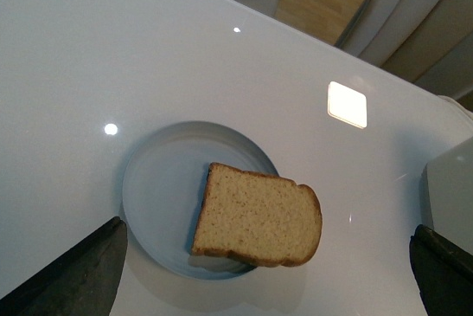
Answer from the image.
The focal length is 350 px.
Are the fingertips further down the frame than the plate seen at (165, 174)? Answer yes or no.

Yes.

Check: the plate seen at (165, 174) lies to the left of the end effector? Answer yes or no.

Yes.

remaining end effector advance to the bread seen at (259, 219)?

22.4 centimeters.

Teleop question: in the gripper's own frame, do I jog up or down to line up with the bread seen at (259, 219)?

Down.

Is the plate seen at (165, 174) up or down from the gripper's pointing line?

Down.

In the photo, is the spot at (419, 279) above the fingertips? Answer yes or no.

No.

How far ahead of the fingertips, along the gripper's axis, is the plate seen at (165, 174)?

26.8 centimeters.

